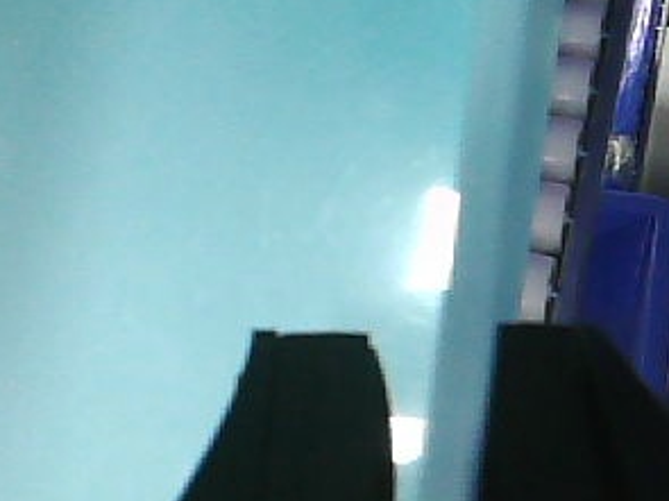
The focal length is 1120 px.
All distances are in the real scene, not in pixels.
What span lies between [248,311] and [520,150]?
0.104 meters

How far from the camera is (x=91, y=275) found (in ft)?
0.675

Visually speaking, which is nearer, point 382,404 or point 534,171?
point 382,404

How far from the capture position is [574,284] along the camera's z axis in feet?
1.452

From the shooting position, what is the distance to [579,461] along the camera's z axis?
9.4 centimetres

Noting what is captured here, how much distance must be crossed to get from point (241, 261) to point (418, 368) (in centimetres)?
4.0

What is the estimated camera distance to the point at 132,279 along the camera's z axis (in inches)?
8.11

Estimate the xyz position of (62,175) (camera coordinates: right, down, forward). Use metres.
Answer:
(-0.049, -0.014, 0.206)

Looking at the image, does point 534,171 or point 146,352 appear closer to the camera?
point 534,171

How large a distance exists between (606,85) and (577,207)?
71 mm

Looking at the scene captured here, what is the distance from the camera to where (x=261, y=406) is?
0.102m

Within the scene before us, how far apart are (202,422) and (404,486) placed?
0.122 m

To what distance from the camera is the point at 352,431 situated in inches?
3.90

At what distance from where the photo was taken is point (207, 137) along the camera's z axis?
20.4 cm

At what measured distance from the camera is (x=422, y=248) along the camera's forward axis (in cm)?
21.7

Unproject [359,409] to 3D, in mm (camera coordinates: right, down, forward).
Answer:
(2, 14, 102)

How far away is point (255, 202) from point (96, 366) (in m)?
0.040

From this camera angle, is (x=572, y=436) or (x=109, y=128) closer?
(x=572, y=436)

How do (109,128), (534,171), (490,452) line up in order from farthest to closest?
(109,128), (534,171), (490,452)

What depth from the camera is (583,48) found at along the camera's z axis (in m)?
0.501

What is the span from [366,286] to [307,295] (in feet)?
0.038

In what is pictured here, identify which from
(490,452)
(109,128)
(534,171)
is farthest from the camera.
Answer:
(109,128)

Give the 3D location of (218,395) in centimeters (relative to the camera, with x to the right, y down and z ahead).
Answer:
(-2.1, 2.6, 21.5)
